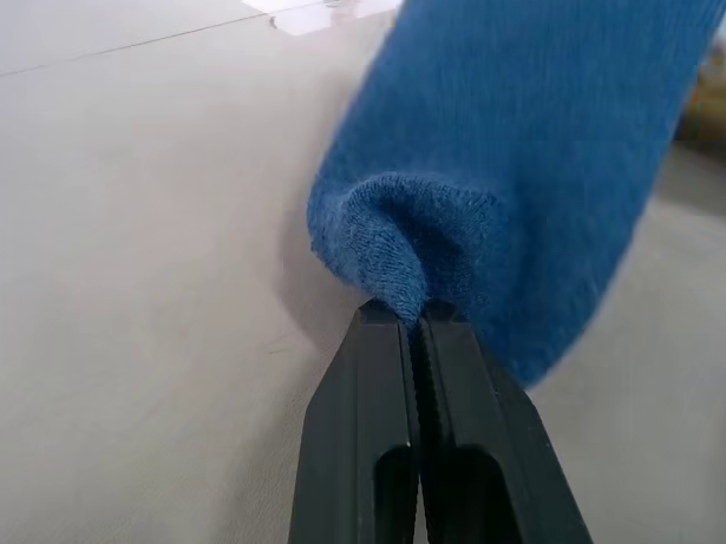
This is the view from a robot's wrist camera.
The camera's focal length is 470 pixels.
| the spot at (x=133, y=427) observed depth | 9 cm. |
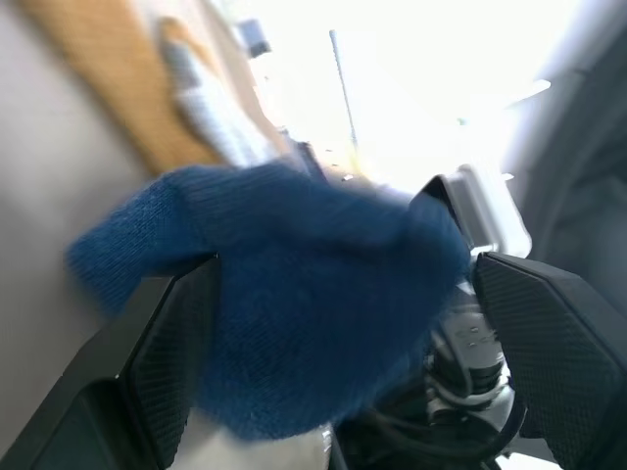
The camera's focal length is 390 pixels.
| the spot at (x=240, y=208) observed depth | 10 cm. |
